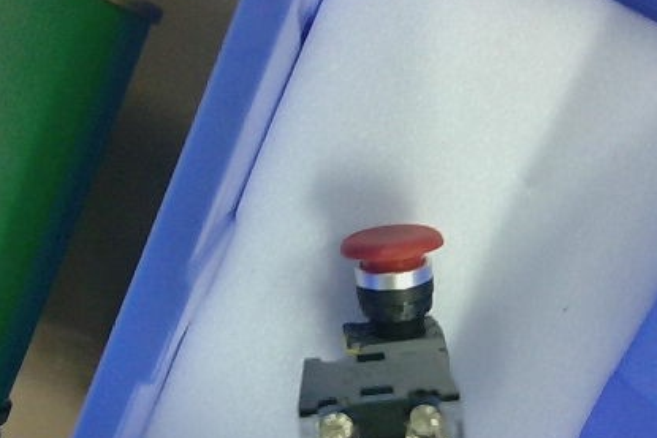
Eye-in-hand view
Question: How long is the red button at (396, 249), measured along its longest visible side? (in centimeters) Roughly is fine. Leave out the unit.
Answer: 3

